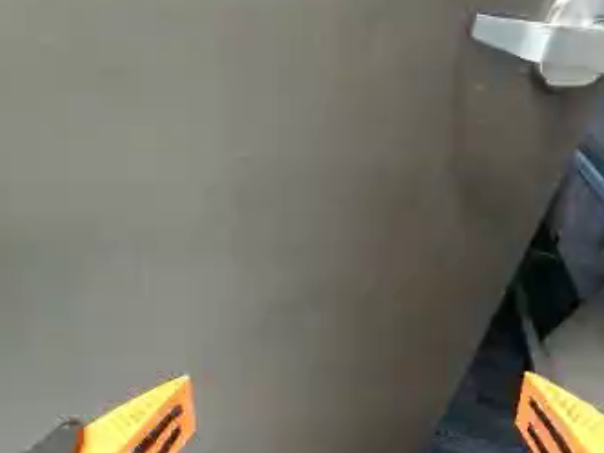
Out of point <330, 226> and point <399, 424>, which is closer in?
point <330, 226>
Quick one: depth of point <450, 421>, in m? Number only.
1.185
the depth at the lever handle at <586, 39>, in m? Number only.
0.307
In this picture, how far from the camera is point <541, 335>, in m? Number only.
1.527
